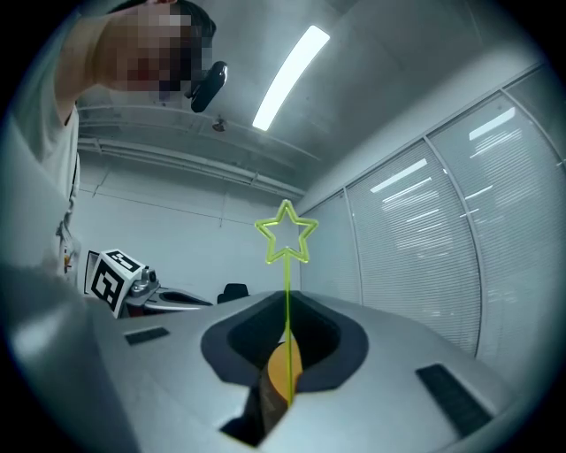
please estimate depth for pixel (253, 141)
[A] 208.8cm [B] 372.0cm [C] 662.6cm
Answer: A
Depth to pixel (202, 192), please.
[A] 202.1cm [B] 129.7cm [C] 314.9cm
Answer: A
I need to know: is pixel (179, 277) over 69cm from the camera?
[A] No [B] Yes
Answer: B
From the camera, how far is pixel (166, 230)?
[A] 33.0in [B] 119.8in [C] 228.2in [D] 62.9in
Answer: D
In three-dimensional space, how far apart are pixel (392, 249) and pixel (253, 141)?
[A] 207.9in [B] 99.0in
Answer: B
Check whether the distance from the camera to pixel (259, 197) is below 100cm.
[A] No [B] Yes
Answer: A
